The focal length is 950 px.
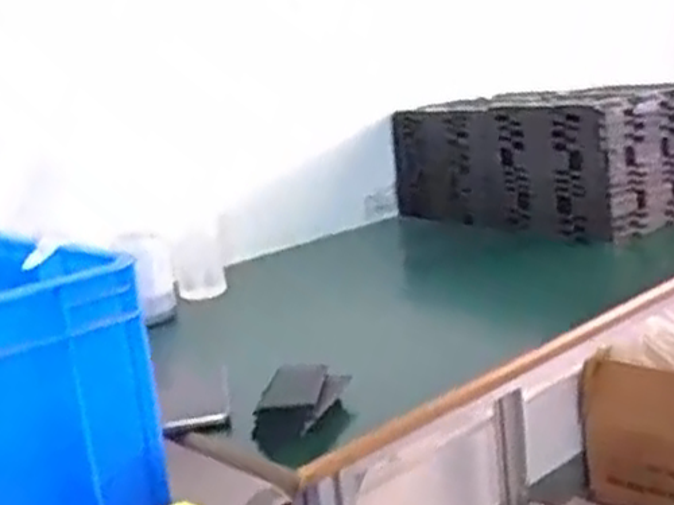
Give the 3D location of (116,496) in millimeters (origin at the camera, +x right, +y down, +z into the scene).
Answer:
(-167, 185, 712)

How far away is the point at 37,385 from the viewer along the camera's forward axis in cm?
67.4

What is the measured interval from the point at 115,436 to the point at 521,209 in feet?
2.525

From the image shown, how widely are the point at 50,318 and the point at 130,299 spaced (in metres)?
0.066

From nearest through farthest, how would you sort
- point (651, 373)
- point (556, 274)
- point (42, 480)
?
1. point (42, 480)
2. point (556, 274)
3. point (651, 373)

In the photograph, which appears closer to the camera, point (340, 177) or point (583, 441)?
point (340, 177)

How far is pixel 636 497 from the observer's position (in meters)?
1.957

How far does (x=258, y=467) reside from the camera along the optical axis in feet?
2.394

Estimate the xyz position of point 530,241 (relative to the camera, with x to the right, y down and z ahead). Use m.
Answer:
(0.274, -0.015, 1.349)

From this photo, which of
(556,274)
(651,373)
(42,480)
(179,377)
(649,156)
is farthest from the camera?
(651,373)

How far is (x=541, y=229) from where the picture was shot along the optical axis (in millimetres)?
1321

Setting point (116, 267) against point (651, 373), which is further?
point (651, 373)

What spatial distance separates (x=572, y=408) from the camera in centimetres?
192.8

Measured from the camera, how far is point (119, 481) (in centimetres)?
71.5

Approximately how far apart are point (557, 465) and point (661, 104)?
986 millimetres

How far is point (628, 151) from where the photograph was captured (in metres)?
1.214

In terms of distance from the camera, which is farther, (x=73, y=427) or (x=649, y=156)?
(x=649, y=156)

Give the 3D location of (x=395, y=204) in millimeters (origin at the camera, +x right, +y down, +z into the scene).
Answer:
(95, -79, 1542)

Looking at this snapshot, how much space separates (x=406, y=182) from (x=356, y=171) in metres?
0.148

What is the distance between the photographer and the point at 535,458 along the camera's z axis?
199.8 centimetres

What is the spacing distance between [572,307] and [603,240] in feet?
0.575

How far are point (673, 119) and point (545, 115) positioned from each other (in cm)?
16.1

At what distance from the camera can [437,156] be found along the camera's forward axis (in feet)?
4.695
